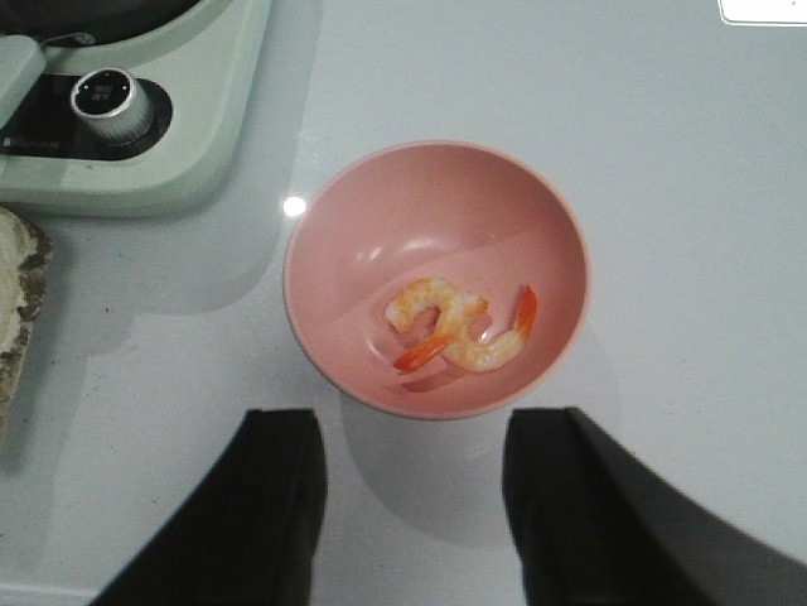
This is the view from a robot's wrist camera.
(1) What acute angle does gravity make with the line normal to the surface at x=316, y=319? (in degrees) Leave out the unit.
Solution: 69
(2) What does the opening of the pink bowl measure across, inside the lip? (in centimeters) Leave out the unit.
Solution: 12.6
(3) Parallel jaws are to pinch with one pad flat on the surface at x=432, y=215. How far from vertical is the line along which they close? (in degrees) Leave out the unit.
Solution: 55
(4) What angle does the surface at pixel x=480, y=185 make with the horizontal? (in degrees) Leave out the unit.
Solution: 63
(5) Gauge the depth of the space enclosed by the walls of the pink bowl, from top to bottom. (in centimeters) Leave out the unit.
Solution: 4.8
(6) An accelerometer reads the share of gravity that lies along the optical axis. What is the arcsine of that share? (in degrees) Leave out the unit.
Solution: 67
